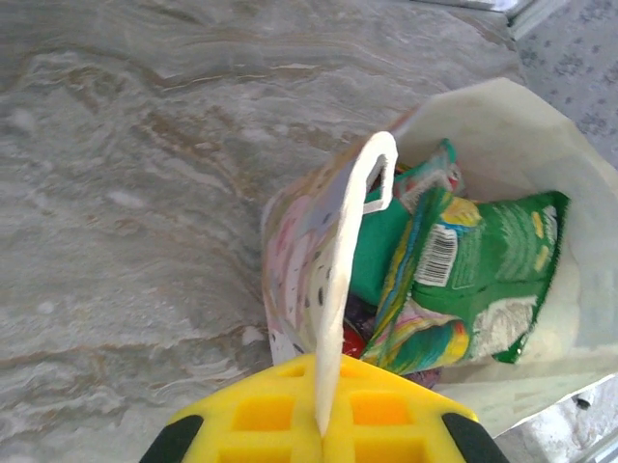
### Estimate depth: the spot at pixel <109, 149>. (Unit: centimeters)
36.3

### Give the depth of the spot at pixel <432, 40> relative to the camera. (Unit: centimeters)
58.8

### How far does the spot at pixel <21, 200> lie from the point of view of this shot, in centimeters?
32.5

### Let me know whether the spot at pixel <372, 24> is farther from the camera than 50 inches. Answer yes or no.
no

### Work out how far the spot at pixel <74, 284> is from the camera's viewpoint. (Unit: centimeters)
32.8

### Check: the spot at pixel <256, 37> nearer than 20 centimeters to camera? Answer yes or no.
no

